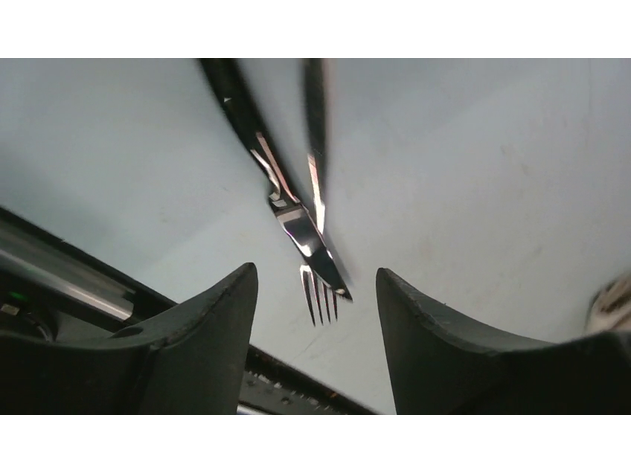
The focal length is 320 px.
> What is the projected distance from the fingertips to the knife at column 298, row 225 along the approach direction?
0.056m
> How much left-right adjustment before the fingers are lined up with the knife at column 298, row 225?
Left: 0.011m
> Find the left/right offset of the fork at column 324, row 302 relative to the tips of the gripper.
Right: 0.007m
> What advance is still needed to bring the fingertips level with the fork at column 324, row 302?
0.048m
